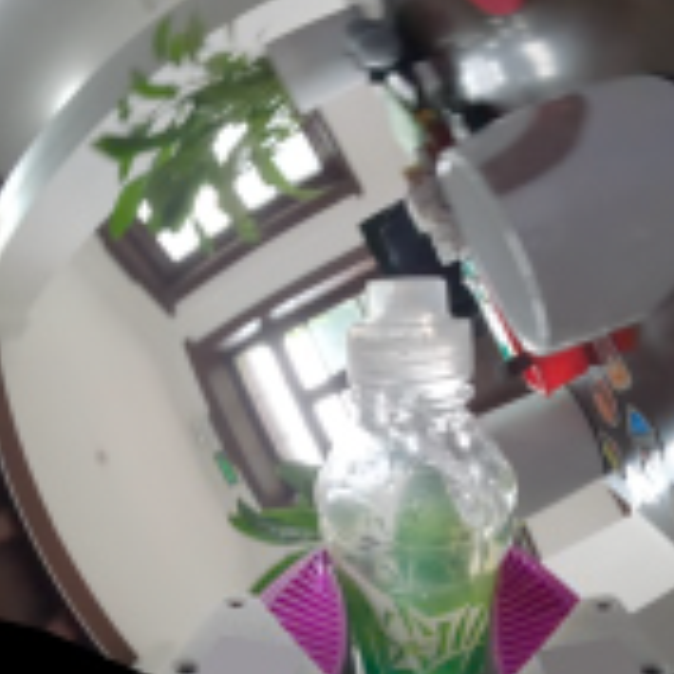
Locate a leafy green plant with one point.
(196, 130)
